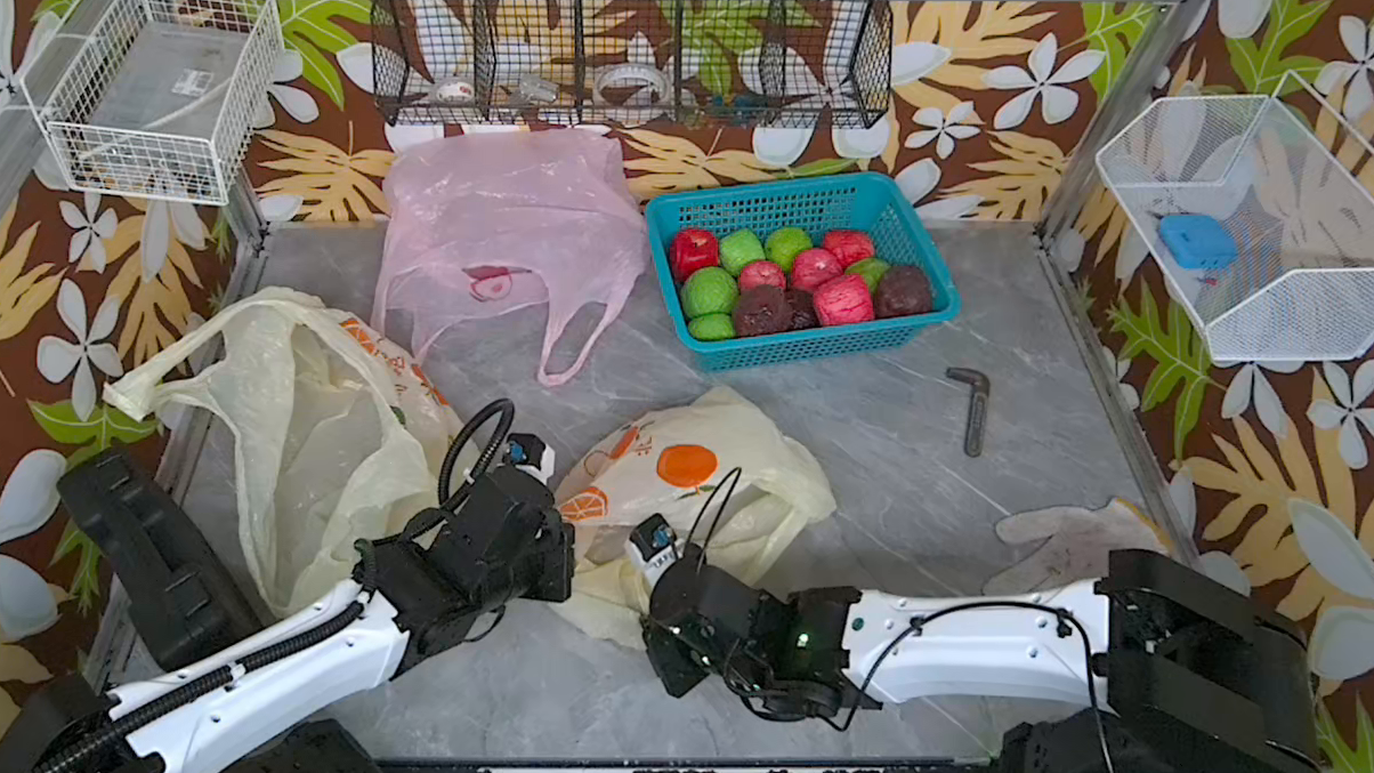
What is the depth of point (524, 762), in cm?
80.7
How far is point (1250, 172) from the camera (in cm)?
88.2
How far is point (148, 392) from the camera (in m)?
0.77
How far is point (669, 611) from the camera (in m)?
0.65
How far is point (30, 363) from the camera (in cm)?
80.2
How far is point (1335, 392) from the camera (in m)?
0.77
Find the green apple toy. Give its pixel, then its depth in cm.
(784, 244), 113.3 cm
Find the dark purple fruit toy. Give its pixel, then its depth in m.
(765, 308), 0.993 m
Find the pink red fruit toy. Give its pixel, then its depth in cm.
(760, 272), 108.9 cm
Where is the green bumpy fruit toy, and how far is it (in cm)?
(741, 249), 111.9 cm
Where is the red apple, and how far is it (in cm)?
(690, 248), 111.2 cm
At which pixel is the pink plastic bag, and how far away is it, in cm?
(567, 209), 109.6 cm
